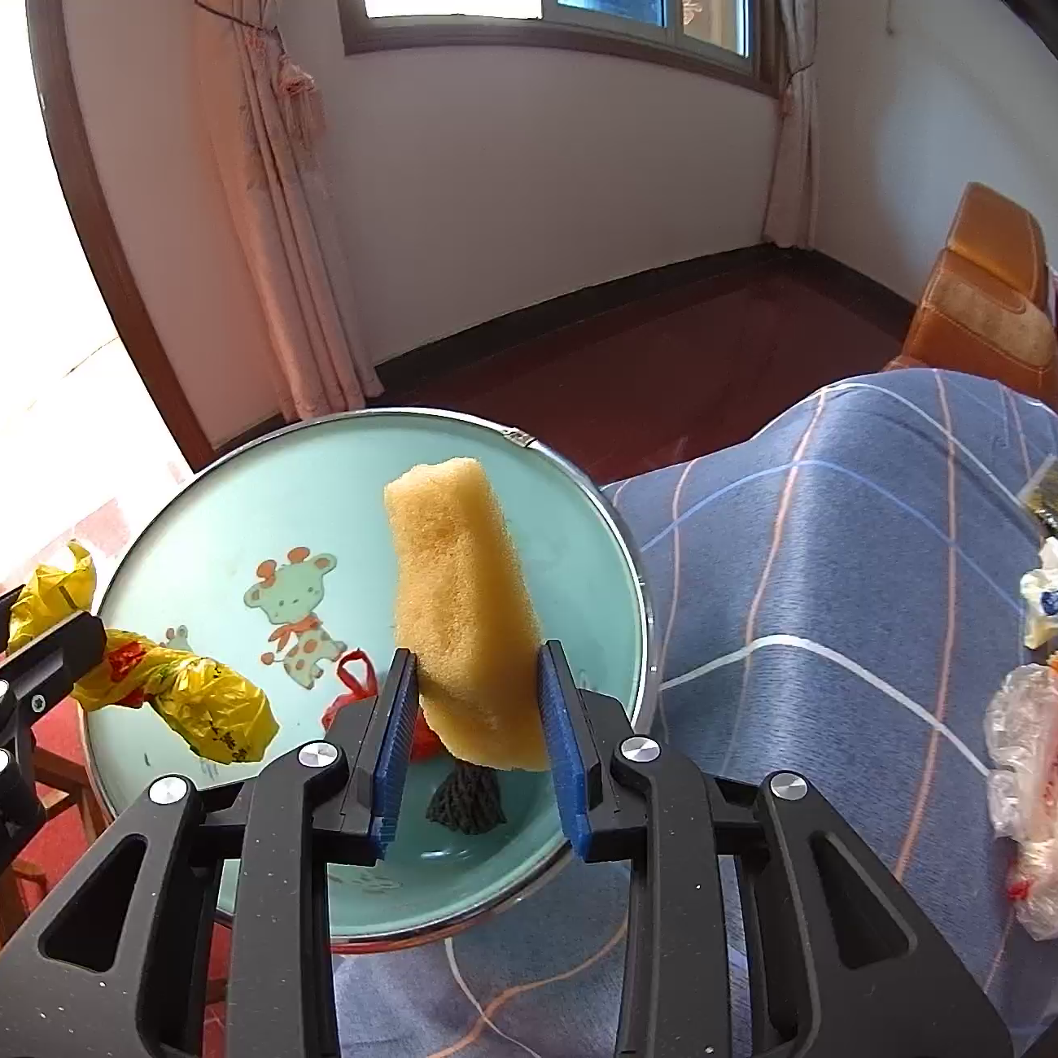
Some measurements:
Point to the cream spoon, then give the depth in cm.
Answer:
I can't answer that: there isn't a cream spoon in the photo.
